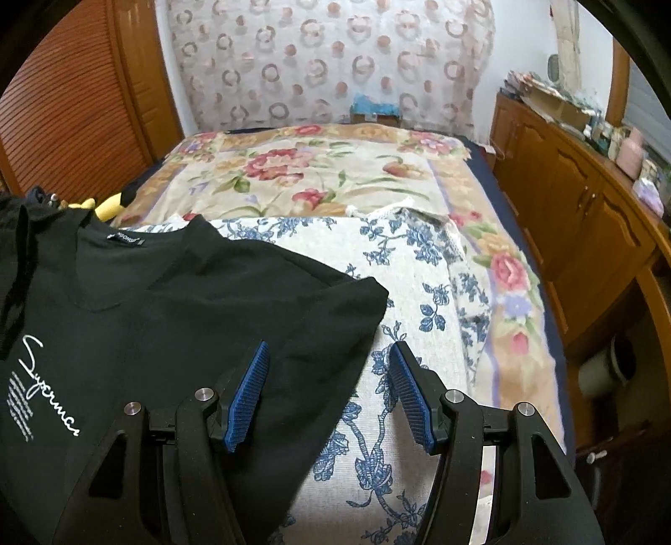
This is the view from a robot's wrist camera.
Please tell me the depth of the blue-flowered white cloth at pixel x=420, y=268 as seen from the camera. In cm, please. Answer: 17.1 cm
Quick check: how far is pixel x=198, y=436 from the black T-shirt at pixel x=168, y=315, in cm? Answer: 12.5 cm
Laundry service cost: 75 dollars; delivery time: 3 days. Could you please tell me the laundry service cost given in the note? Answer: 75 dollars
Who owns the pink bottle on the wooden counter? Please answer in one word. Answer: Unknown
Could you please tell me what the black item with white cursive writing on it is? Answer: It is a black T-shirt.
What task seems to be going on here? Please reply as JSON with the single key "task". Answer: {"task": "handling clothing on a bed with a gripper"}
